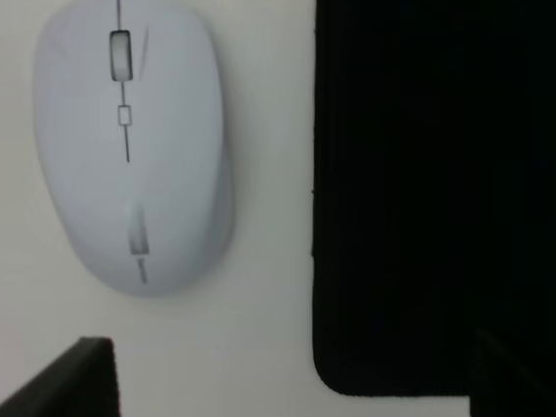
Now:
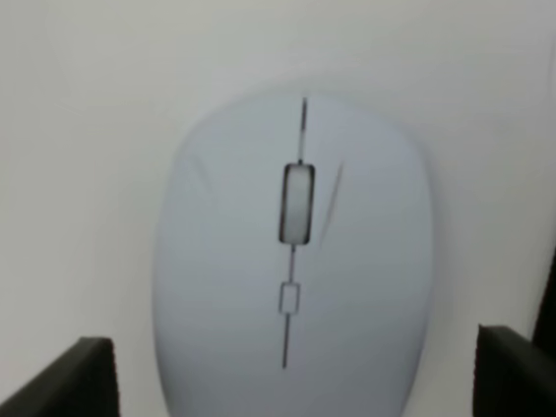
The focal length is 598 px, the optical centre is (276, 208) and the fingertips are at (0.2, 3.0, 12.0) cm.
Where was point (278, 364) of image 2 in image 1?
[124, 159]
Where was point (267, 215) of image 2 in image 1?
[100, 66]
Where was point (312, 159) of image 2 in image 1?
[127, 27]
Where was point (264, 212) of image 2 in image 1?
[98, 64]
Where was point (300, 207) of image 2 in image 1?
[123, 56]
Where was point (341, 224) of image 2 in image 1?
[153, 65]
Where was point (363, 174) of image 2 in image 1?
[161, 29]
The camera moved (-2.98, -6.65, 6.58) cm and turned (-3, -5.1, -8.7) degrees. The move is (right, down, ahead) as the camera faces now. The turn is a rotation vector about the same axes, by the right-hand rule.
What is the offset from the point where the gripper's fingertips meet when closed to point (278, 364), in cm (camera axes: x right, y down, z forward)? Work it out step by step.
Same point in image 1: (124, 159)
Lens distortion: small
With the camera's turn undone = (124, 159) rotated by (3, 5.1, 8.7) degrees = (190, 110)
Shift in y = 110 − 364 = -254 px
Pixels from centre = 110 − 208 = -98 px
Depth = (focal length × move down − pixels from centre × move ahead) ÷ shift = (598 × (-6.65) − (-98) × 6.58) ÷ (-254) = (-3976.7 − (-644.84)) ÷ (-254) = -3331.86 ÷ (-254) = 13.1 cm
Right of the camera = (x − centre x) × depth ÷ focal length = (278 − 276) × 13.1 ÷ 598 = 0.0 cm
Down from the camera = (y − centre y) × depth ÷ focal length = (364 − 208) × 13.1 ÷ 598 = 3.4 cm
Offset = (right, down, depth) − fingertips = (0.0, 3.4, 13.1) − (0.2, 3.0, 12.0) = (-0.2, 0.4, 1.1) cm
Between the fingers? maybe
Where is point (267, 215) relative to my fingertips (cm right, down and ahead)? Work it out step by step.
Same point in image 1: (100, 66)
Lens distortion: small
With the camera's turn undone = (100, 66) rotated by (3, 5.1, 8.7) degrees = (180, 15)
Shift in y = 15 − 215 = -200 px
Pixels from centre = 15 − 208 = -193 px
Depth = (focal length × move down − pixels from centre × move ahead) ÷ shift = (598 × (-6.65) − (-193) × 6.58) ÷ (-200) = (-3976.7 − (-1269.94)) ÷ (-200) = -2706.76 ÷ (-200) = 13.5 cm
Right of the camera = (x − centre x) × depth ÷ focal length = (267 − 276) × 13.5 ÷ 598 = -0.2 cm
Down from the camera = (y − centre y) × depth ÷ focal length = (215 − 208) × 13.5 ÷ 598 = 0.2 cm
Offset = (right, down, depth) − fingertips = (-0.2, 0.2, 13.5) − (0.2, 3.0, 12.0) = (-0.4, -2.8, 1.5) cm
Between the fingers? no
